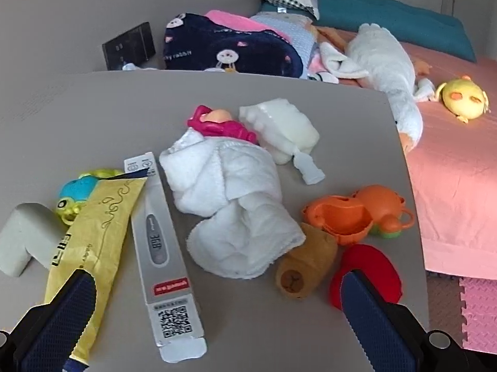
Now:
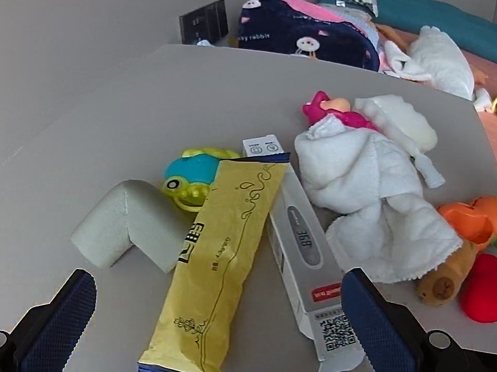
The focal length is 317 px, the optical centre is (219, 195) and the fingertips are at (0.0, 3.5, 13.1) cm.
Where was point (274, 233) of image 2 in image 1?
[133, 239]
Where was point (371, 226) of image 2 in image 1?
[226, 226]
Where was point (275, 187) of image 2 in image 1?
[133, 199]
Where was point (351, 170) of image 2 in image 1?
[199, 178]
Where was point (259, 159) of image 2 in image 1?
[129, 175]
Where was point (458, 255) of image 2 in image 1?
[309, 248]
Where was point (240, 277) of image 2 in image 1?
[105, 277]
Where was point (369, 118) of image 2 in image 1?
[249, 125]
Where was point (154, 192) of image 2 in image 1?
[45, 212]
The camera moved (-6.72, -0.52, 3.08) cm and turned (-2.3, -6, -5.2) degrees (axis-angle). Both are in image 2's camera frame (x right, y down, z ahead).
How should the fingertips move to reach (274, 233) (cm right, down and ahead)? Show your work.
Same point in image 1: (133, 239)
Lens distortion: small
Corrected for the turn = (133, 239) rotated by (2.3, 6, 5.2) degrees = (165, 219)
Parallax in x = 165 − 274 = -109 px
Pixels from centre = 165 − 219 = -54 px
Depth = (focal length × move right − pixels from centre × move ahead) / parallax = (317 × (-6.72) − (-54) × 3.08) / (-109) = (-2130.24 − (-166.32)) / (-109) = -1963.92 / (-109) = 18.0 cm
Right of the camera = (x − centre x) × depth / focal length = (274 − 219) × 18.0 / 317 = 3.1 cm
Down from the camera = (y − centre y) × depth / focal length = (233 − 195) × 18.0 / 317 = 2.2 cm
Offset = (right, down, depth) − fingertips = (3.1, 2.2, 18.0) − (0.0, 3.5, 13.1) = (3.1, -1.3, 4.9) cm
Between the fingers? no
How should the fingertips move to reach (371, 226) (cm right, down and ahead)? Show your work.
Same point in image 1: (226, 226)
Lens distortion: too large to triangulate
Depth by eye ≈ 17.6 cm
Right of the camera ≈ 9.2 cm
Down from the camera ≈ 1.9 cm
Offset = (right, down, depth) − fingertips = (9.2, 1.9, 17.6) − (0.0, 3.5, 13.1) = (9.2, -1.6, 4.5) cm
Between the fingers? no
